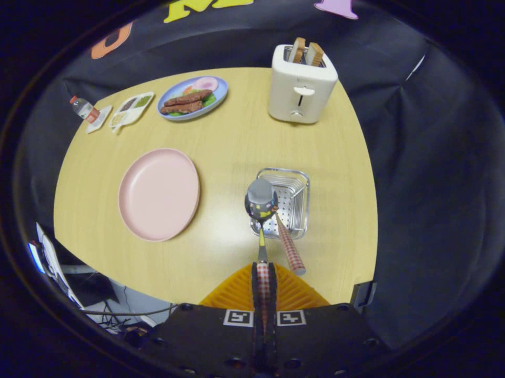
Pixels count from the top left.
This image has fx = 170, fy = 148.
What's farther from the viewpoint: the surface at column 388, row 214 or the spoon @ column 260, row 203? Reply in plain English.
The surface at column 388, row 214 is farther.

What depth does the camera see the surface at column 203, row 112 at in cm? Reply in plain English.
The surface at column 203, row 112 sits about 35.9 cm away.

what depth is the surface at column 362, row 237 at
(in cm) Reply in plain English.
About 28.8 cm from the camera.

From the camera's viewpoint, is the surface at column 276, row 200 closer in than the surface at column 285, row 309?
No.

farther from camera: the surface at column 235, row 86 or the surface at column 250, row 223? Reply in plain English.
Probably the surface at column 235, row 86.

